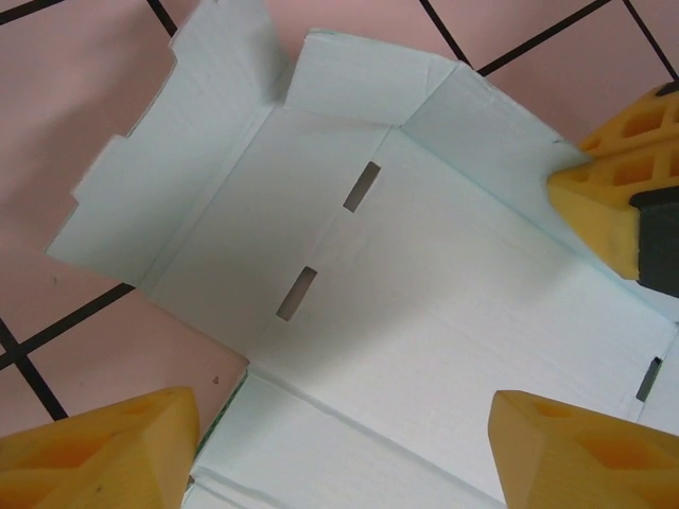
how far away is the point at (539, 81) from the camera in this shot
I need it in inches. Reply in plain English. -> The distance from the camera to the point at (539, 81) is 7.4 inches.
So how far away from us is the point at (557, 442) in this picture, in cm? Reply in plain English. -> The point at (557, 442) sits 6.8 centimeters from the camera.
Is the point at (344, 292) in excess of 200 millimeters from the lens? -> No.
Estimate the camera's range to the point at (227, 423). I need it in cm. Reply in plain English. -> The z-distance from the camera to the point at (227, 423) is 14.2 centimeters.
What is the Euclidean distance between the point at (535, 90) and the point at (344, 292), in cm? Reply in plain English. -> The point at (344, 292) lies at a distance from the point at (535, 90) of about 12.7 centimeters.
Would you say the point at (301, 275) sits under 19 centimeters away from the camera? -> Yes.
